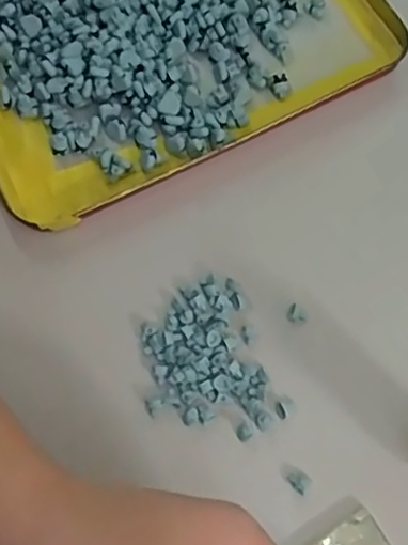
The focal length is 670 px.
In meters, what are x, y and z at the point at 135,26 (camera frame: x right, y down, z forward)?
(-0.039, -0.140, 0.376)

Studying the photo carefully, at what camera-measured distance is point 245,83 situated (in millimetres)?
369

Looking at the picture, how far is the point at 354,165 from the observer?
35.1 cm

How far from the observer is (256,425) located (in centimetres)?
31.2

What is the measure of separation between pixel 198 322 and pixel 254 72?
0.146 meters

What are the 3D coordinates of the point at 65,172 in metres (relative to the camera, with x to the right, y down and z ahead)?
(-0.073, -0.053, 0.355)

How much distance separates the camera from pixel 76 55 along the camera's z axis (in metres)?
0.361

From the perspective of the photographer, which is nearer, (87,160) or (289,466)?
(289,466)

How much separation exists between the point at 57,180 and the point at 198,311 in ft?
0.343

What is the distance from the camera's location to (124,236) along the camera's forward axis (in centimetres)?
34.1

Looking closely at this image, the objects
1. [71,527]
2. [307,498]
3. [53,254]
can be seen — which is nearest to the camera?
[71,527]

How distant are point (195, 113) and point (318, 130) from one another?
6.7 centimetres

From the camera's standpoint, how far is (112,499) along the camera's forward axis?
9.01 inches

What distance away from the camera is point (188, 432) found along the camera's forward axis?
0.312 m

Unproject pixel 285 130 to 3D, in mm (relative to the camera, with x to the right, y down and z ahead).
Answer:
(44, -77, 360)

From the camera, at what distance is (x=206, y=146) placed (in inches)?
13.92

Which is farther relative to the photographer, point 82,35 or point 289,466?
point 82,35

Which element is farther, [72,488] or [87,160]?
[87,160]

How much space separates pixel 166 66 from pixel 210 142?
0.054 meters

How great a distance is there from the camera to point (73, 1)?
1.254ft

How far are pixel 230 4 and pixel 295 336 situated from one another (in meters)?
0.196

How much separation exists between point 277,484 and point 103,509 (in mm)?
105

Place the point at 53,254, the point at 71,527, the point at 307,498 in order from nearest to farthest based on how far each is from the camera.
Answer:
1. the point at 71,527
2. the point at 307,498
3. the point at 53,254
